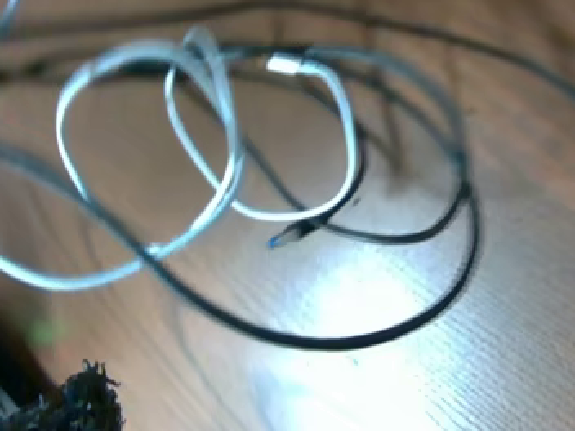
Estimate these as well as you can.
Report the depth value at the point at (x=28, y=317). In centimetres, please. 52.2 cm
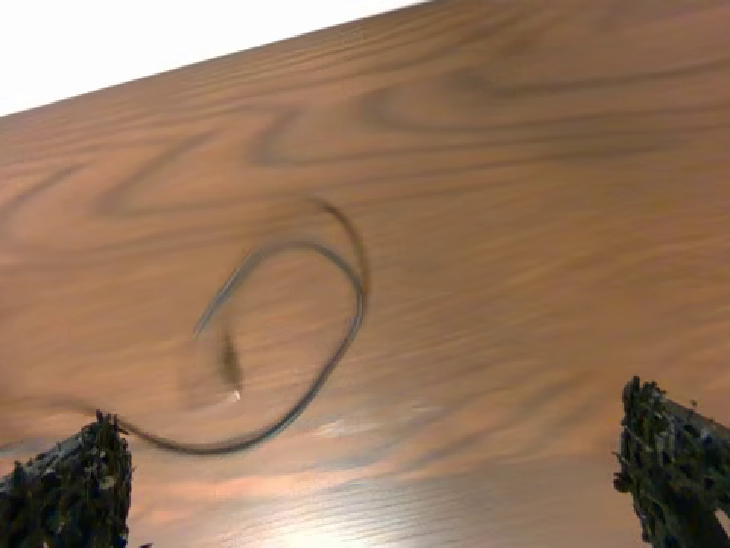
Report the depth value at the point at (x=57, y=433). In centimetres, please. 38.3 cm
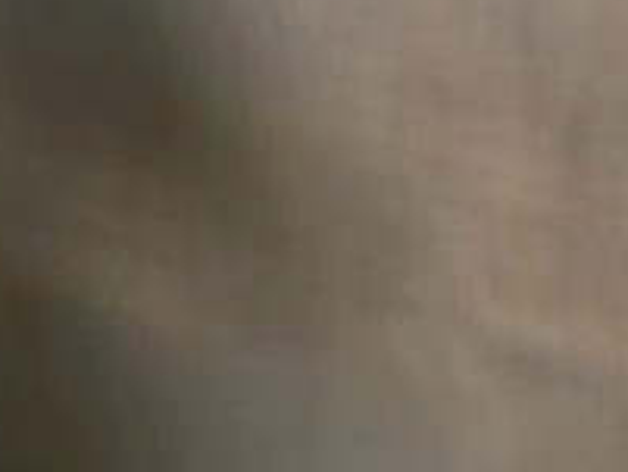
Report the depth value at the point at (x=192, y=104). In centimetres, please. 28.7 cm
